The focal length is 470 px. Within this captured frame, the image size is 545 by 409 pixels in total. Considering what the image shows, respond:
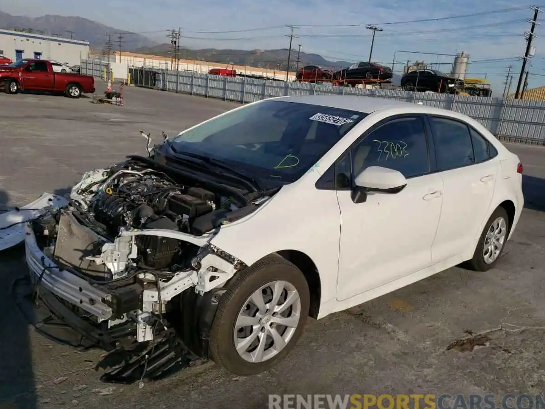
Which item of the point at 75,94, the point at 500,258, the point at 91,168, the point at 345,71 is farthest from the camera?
the point at 345,71

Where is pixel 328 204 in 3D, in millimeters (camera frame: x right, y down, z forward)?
(376, -3, 3192)

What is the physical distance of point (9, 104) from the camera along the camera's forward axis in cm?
1888

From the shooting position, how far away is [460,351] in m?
3.55

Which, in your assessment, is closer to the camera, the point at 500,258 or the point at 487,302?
the point at 487,302

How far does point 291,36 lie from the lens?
75199 mm

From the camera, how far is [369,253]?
3.49m

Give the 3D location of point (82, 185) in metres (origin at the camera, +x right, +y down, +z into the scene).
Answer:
(-1.54, -0.16, 3.85)

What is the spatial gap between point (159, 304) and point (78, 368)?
0.85m

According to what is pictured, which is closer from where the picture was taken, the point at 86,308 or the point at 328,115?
the point at 86,308

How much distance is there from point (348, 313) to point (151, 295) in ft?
6.40

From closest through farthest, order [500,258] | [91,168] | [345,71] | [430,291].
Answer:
[430,291], [500,258], [91,168], [345,71]

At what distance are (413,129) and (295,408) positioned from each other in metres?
2.46

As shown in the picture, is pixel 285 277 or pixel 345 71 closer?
pixel 285 277

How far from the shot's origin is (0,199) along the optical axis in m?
6.34

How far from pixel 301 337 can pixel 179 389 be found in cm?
105

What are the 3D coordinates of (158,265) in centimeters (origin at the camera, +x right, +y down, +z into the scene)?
(-69, 37, 288)

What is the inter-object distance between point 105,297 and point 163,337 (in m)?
0.61

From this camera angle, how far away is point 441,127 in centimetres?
434

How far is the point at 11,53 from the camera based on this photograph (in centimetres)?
6058

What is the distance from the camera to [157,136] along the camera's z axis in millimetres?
13773

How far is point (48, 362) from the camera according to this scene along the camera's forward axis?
307cm

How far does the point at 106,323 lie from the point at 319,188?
1578 mm
